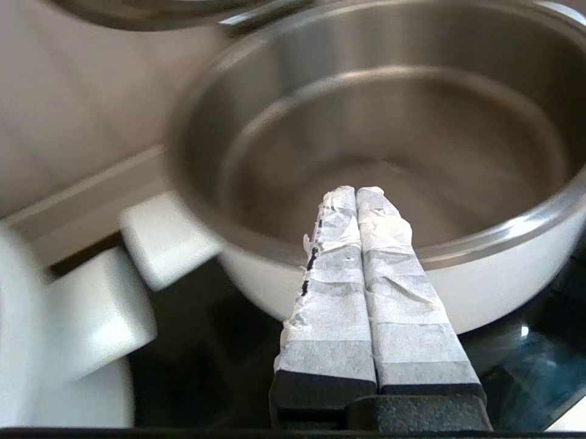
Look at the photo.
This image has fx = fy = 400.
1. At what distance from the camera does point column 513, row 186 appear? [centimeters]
Around 31.9 centimeters
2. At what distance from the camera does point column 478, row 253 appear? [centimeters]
Around 18.7 centimeters
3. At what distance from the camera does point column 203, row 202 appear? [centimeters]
Around 25.8 centimeters
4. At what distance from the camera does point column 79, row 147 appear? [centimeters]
Around 45.0 centimeters
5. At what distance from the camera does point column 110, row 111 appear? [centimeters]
Around 44.2 centimeters
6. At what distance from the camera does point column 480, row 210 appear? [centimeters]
Around 31.7 centimeters
